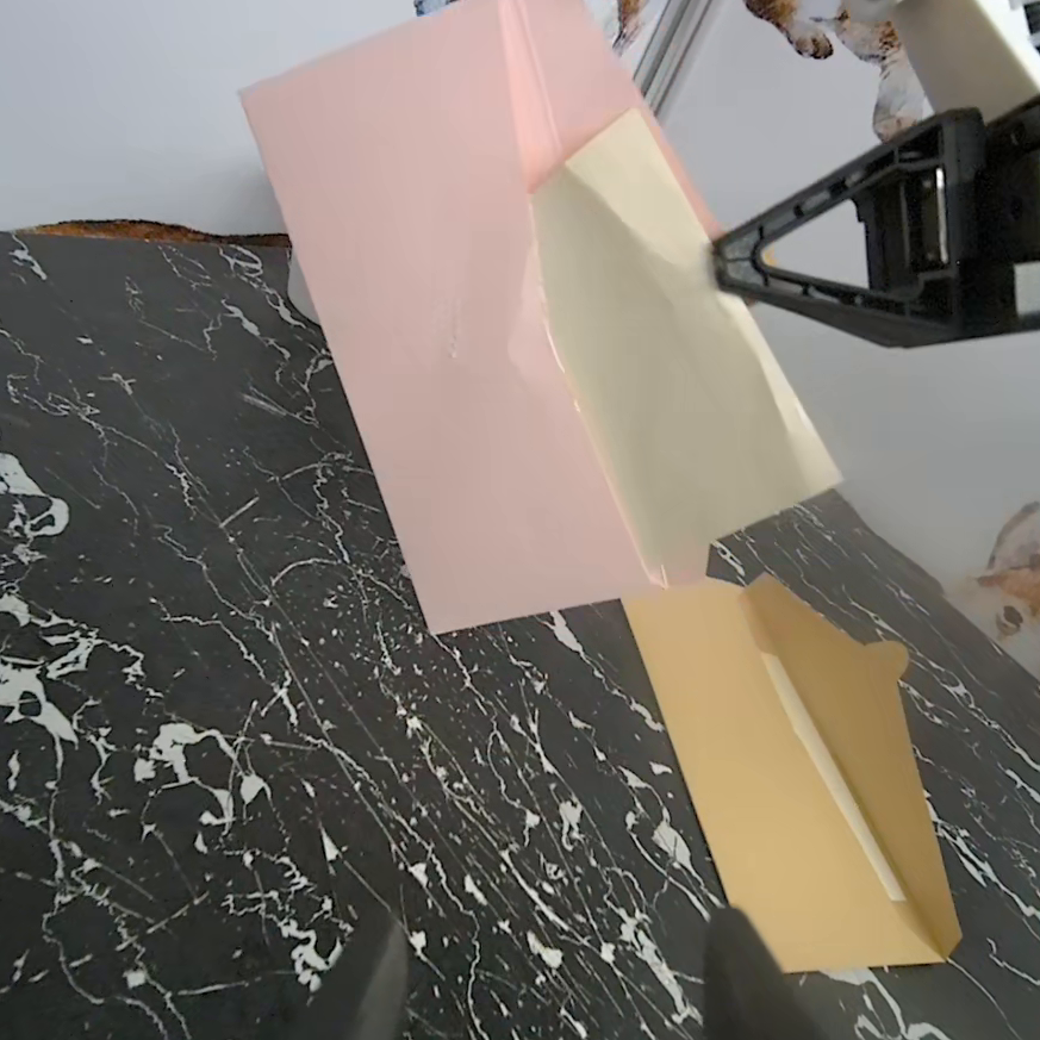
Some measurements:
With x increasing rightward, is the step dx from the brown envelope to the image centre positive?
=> no
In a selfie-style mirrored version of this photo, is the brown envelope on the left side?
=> yes
